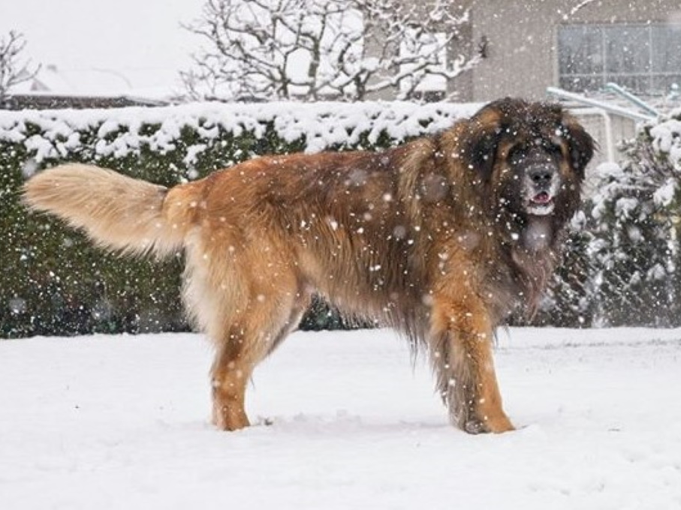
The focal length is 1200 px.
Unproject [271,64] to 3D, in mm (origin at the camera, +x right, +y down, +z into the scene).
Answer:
(-1056, -2909, 18310)

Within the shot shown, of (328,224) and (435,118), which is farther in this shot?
(435,118)

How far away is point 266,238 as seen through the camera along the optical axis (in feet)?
20.4

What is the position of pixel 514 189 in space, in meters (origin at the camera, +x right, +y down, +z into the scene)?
(0.87, -0.33, 5.99)

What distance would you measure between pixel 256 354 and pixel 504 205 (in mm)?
1493

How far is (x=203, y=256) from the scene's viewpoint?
633 cm

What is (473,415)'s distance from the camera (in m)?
5.84

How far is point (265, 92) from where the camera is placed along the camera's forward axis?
18592mm

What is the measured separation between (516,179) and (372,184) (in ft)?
2.65

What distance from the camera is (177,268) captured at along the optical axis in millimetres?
11471

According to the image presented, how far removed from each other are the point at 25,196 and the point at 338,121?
533 cm

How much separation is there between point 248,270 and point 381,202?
78 cm

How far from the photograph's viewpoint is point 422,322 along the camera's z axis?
6.17 metres

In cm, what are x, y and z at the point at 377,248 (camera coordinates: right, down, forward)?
(19, -3, 629)

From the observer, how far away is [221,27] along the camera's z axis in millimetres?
19053

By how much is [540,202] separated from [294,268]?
132 cm

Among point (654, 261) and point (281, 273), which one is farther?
point (654, 261)

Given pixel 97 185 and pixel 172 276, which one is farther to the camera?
pixel 172 276

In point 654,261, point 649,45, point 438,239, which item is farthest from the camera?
point 649,45

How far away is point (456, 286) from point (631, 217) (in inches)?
225

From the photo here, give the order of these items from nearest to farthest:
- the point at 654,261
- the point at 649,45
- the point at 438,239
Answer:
the point at 438,239 → the point at 654,261 → the point at 649,45

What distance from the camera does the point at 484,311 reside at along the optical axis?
19.5ft

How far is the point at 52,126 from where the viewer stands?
11.6 m
